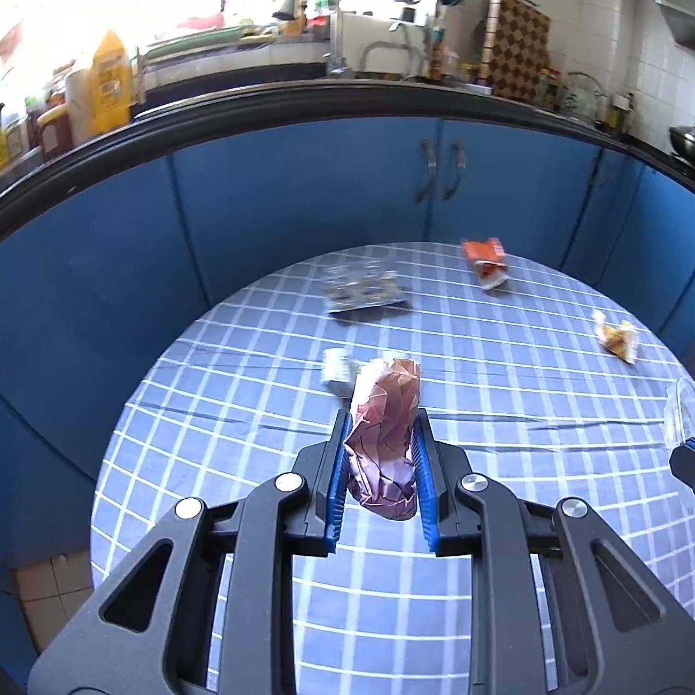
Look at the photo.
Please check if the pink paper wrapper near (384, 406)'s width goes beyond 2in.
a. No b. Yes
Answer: a
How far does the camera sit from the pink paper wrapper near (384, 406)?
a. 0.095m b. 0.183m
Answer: a
